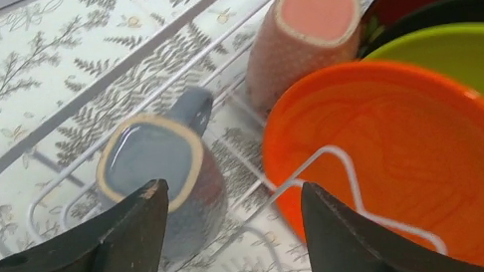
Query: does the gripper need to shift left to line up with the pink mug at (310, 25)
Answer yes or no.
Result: No
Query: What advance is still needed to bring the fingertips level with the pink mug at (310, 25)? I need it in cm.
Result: ~8.9 cm
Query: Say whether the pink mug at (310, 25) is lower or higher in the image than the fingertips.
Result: Higher
